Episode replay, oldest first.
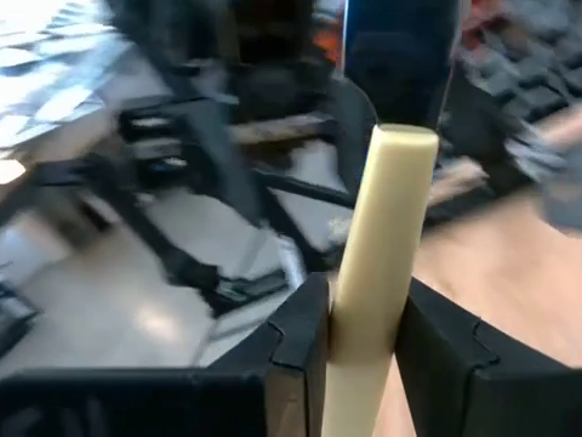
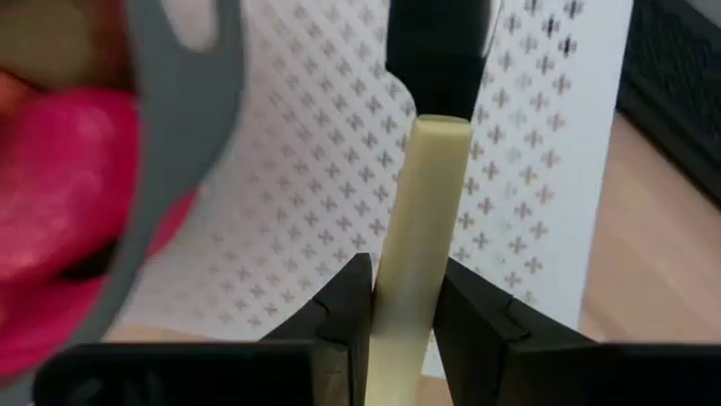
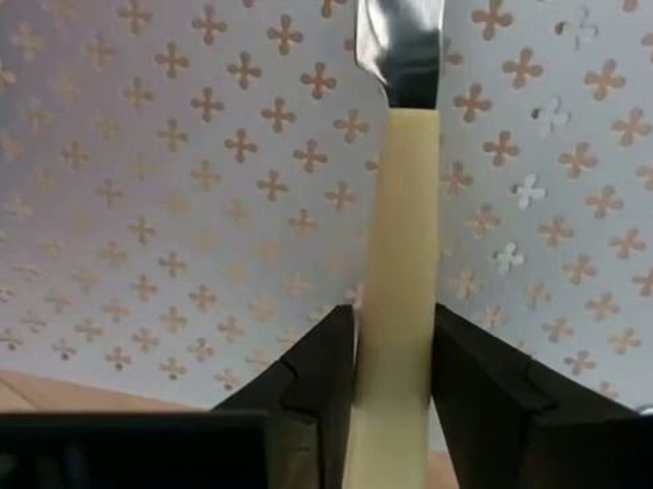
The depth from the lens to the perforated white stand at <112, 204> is one hundred eight millimetres.
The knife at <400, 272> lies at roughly eighty-seven millimetres from the camera.
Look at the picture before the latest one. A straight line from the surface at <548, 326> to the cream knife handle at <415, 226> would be thirty-three millimetres long.
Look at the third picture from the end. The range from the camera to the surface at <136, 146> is two hundred thirty-three millimetres.
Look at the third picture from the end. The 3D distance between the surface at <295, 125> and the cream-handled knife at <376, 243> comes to one hundred seventy-three millimetres.
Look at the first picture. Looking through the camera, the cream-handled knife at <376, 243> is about eighty millimetres away.
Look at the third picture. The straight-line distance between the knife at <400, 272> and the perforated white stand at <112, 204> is seventy-one millimetres.
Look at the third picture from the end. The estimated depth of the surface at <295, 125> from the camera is two hundred forty-one millimetres.
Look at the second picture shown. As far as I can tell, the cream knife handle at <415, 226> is eighty-three millimetres from the camera.
